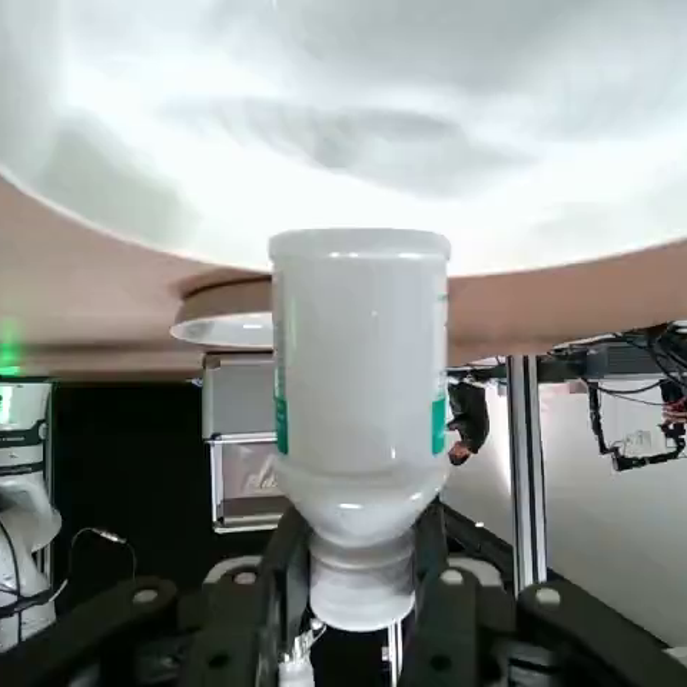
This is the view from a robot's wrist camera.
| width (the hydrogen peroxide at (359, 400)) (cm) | 4.0 |
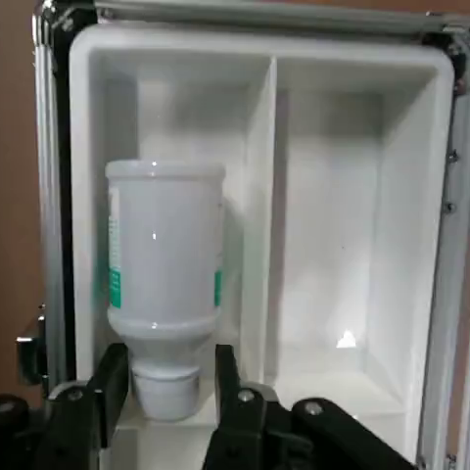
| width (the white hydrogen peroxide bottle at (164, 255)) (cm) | 4.0 |
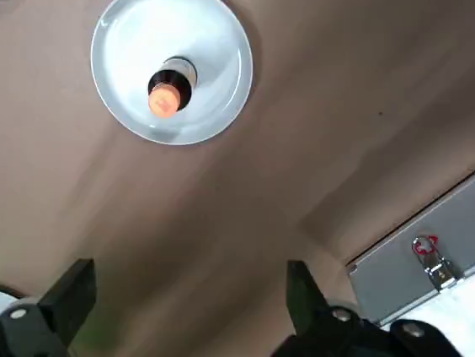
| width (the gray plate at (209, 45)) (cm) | 18.5 |
